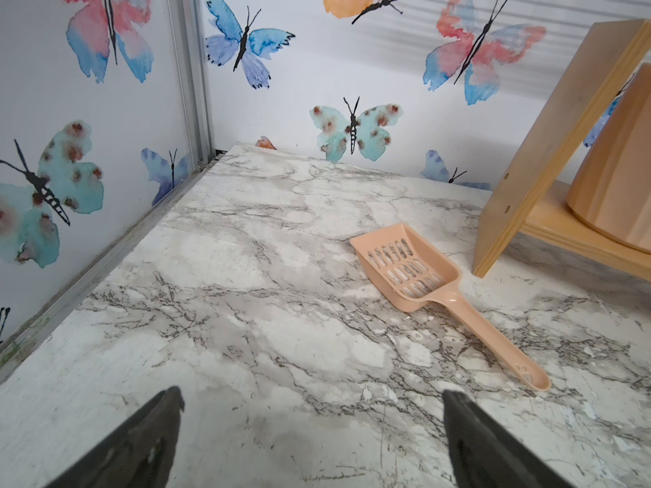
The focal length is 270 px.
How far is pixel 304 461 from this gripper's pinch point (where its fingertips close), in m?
0.11

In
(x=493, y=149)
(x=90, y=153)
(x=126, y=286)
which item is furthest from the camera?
(x=493, y=149)

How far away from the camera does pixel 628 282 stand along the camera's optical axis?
36.3 cm

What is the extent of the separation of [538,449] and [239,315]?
0.24 metres

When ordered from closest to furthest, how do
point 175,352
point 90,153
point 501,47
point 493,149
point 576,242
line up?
point 175,352 < point 576,242 < point 90,153 < point 501,47 < point 493,149

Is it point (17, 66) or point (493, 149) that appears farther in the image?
point (493, 149)

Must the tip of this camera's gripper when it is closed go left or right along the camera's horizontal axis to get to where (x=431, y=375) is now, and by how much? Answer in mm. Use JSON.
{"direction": "right", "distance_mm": 92}

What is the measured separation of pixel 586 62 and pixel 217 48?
1.489 feet

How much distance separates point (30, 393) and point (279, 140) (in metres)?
0.44

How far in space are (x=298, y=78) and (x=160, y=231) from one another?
31.0 centimetres

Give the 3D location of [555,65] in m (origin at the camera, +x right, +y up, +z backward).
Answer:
(0.324, 0.237, -0.414)

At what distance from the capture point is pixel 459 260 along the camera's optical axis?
0.35 metres

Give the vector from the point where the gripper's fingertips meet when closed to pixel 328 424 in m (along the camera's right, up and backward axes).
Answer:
(0.008, -0.065, -0.094)

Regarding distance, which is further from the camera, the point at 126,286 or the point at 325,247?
the point at 325,247

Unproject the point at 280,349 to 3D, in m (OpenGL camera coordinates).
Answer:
(-0.038, -0.081, -0.222)

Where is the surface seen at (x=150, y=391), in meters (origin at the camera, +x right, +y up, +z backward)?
(-0.123, -0.097, -0.182)

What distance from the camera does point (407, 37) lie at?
405 millimetres

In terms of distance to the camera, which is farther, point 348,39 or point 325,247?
point 348,39

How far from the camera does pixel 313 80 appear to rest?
0.44m

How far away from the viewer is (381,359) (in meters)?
0.23

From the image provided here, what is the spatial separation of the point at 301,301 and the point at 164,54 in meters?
0.37

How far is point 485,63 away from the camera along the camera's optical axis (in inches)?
16.48

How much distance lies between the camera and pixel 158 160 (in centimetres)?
39.3

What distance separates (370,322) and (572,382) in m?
0.18

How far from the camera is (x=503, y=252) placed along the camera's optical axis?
0.37 meters

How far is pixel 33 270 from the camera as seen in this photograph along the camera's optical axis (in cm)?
25.0

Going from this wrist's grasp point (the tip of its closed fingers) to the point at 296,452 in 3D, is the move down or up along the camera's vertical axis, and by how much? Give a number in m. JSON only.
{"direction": "down", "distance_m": 0.073}
